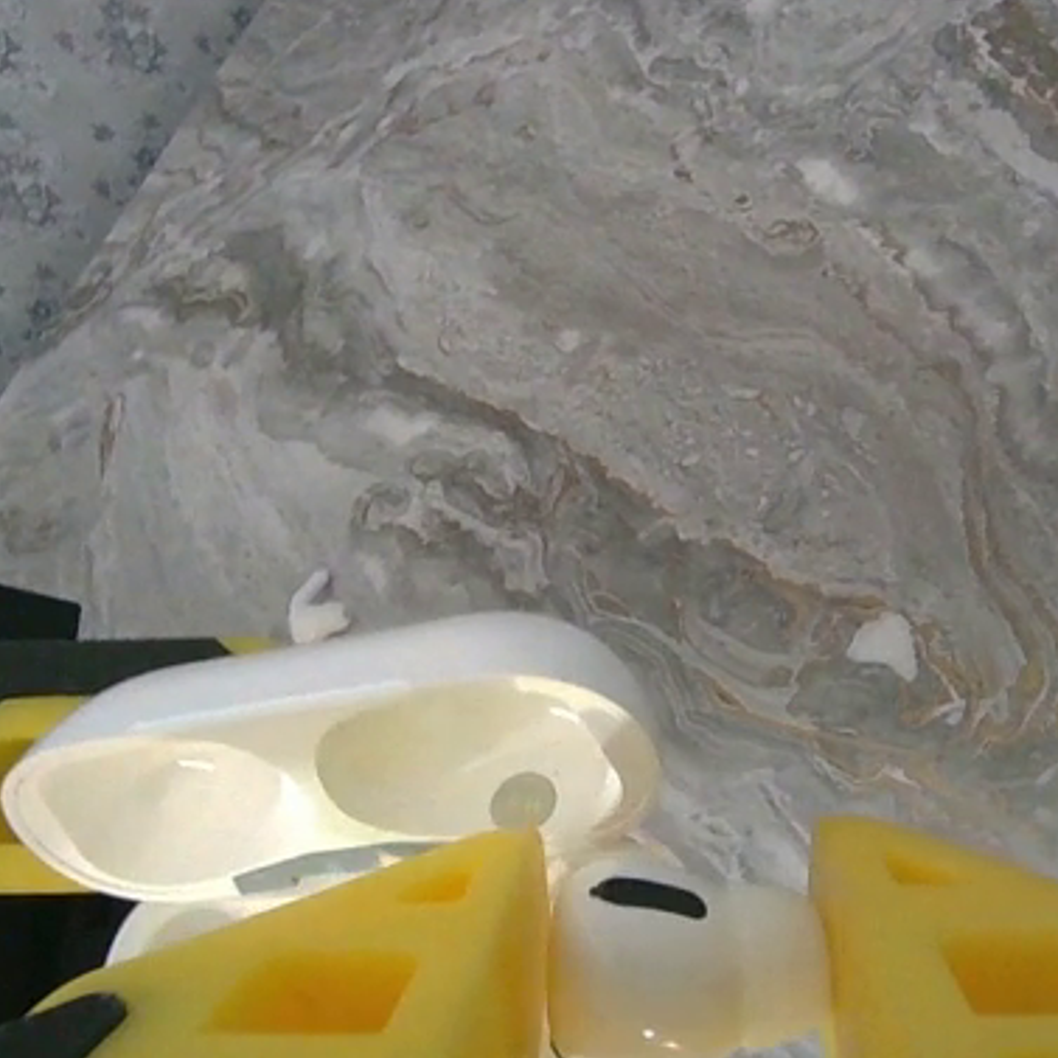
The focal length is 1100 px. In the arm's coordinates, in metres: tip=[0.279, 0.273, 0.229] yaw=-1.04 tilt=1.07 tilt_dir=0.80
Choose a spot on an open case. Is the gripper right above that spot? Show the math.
Open case: at (326, 773)
Where the gripper would land: (679, 878)
Error right in the image ≈ -0.029 m
Error up in the image ≈ 0.009 m
Image right, in the arm's axes = (cos(yaw), sin(yaw)) = (cos(-1.04), sin(-1.04)) = (0.506, -0.862)
Image up, in the arm's axes = (-sin(yaw), cos(yaw)) = (0.862, 0.506)
Move = error right * image right + error up * image up = -0.029 * (0.506, -0.862) + 0.009 * (0.862, 0.506) = (-0.007, 0.030) m
Goal = tip + move = (0.279, 0.273) + (-0.007, 0.030) = (0.272, 0.303) m
Length of the move = sqrt((-0.007)^2 + 0.030^2) = 0.031 m
Lined up (within 0.02 m)? 0.031 >= 0.02, so no
